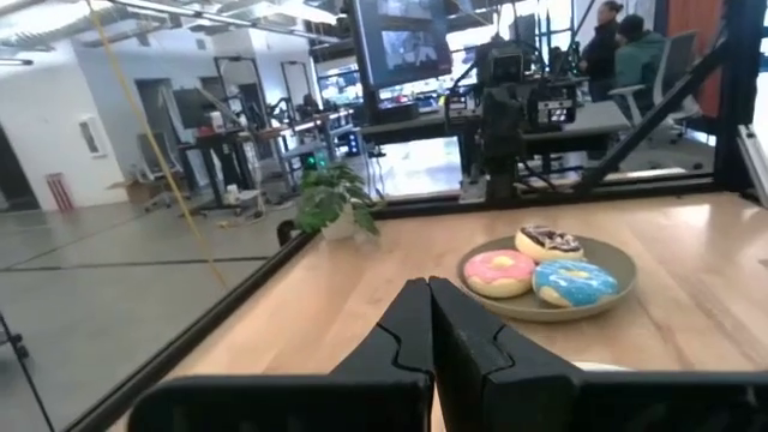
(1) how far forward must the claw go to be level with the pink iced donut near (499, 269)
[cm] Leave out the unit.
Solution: 30.7
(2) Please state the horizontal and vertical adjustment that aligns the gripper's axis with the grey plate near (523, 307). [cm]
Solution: 13.3 to the right and 17.2 down
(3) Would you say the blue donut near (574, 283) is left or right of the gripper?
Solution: right
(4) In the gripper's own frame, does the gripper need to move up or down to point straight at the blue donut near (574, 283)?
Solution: down
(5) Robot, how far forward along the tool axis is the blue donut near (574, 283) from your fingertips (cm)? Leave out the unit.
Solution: 24.5
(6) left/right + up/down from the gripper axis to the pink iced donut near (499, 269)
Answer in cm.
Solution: 11.9 to the right and 15.2 down
